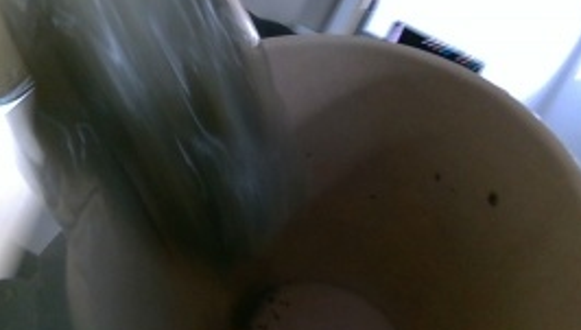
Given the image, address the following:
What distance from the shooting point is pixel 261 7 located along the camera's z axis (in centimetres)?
146.8

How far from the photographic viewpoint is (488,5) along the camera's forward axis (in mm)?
1868

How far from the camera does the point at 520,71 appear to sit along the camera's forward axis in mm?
1888

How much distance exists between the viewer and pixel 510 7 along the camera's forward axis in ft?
6.118

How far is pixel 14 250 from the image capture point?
0.379 m

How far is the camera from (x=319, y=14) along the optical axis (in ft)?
4.750

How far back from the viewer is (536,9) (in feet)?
6.109
